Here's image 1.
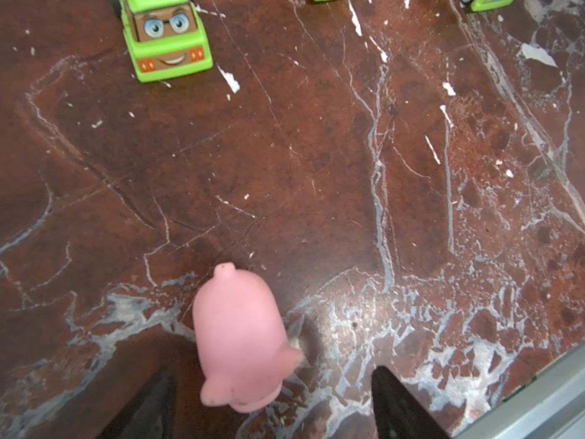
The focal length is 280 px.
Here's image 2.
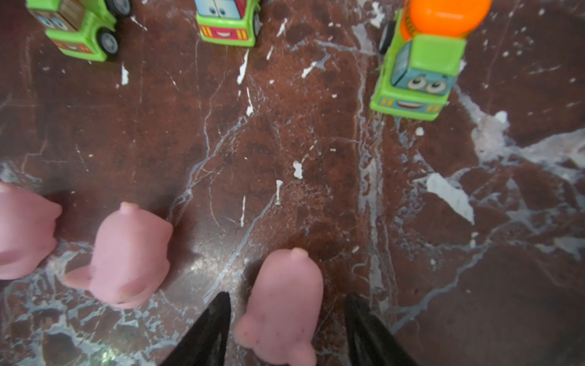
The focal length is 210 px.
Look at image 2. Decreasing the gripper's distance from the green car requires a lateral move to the right.
